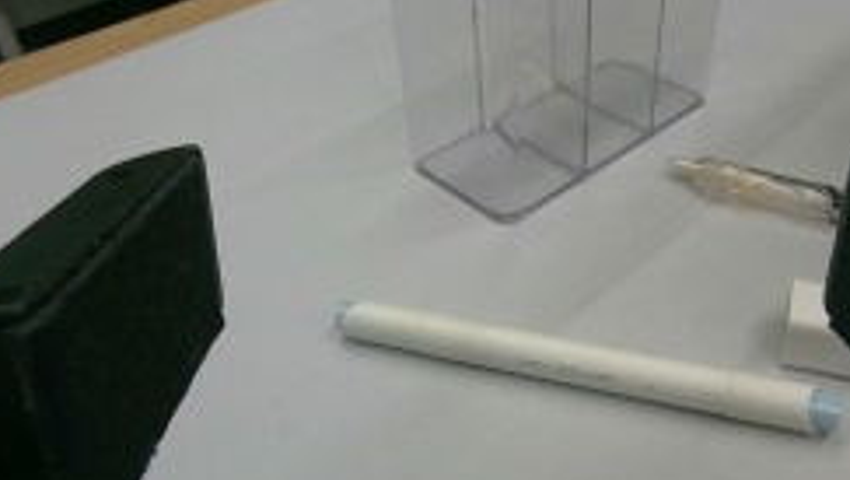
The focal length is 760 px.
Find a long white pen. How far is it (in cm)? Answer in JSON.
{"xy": [778, 404], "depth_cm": 20.2}
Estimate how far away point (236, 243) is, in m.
0.290
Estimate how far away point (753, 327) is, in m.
0.237
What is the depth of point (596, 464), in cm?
20.3
